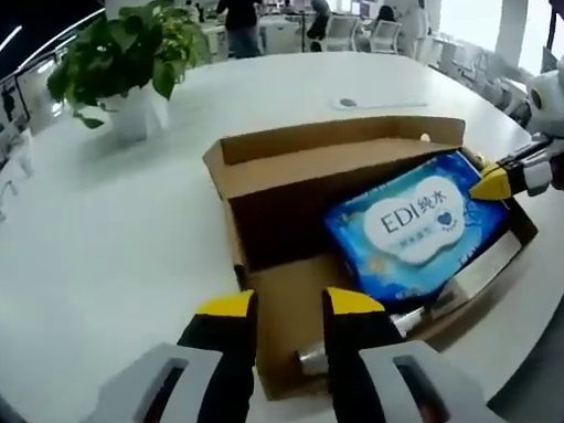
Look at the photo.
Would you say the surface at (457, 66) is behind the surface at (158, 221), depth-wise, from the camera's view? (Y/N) Y.
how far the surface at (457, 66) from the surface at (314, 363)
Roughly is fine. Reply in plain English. About 5069 millimetres, straight-line.
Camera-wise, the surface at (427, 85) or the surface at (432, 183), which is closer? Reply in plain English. Closer: the surface at (432, 183)
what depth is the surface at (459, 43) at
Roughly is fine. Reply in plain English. 2555 millimetres from the camera.
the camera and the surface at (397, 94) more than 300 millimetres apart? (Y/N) Y.
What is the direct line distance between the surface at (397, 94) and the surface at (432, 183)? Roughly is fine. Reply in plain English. approx 482 millimetres
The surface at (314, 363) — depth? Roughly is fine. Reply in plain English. The camera is 151 millimetres from the surface at (314, 363).
